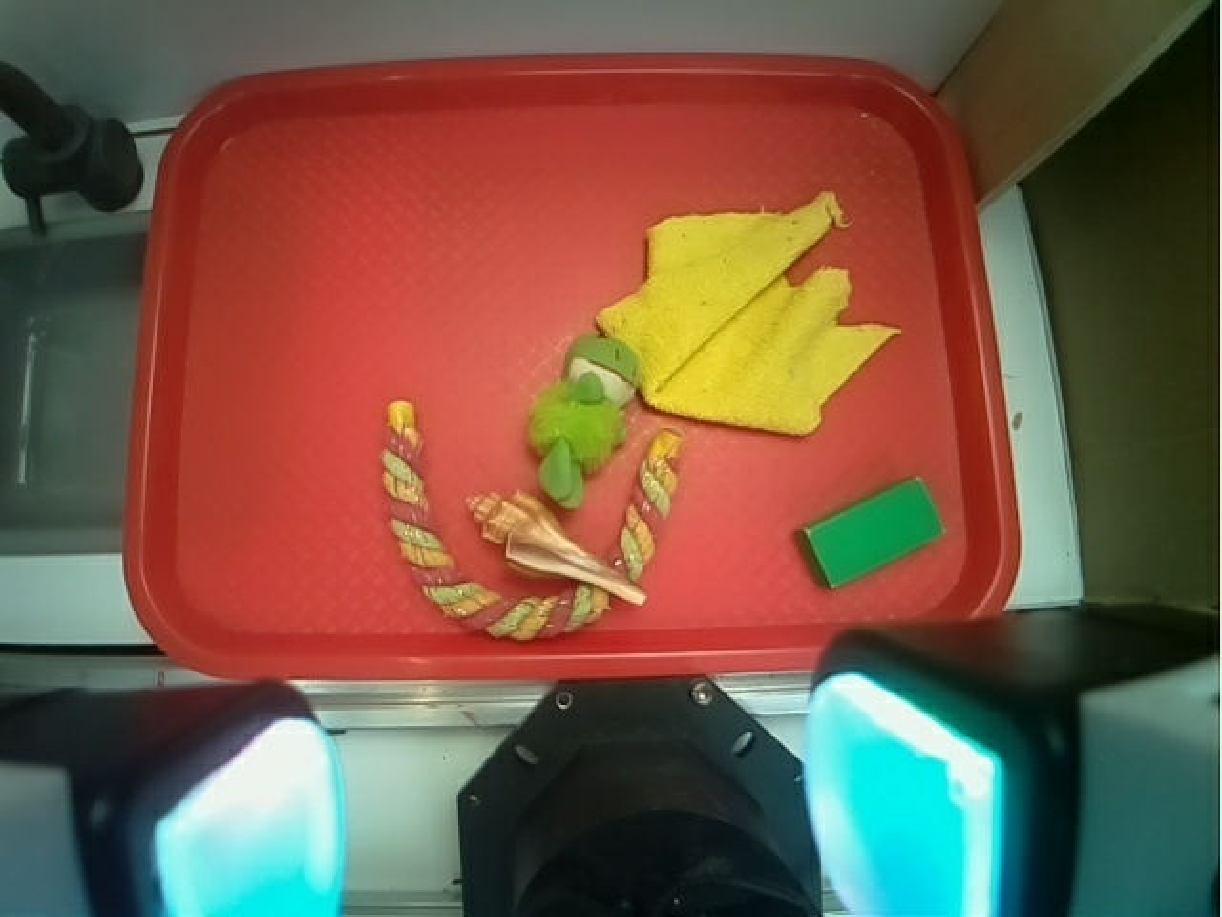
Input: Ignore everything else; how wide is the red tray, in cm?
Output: roughly 40.7 cm
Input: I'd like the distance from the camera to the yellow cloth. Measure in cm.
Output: It's roughly 29.8 cm from the lens.
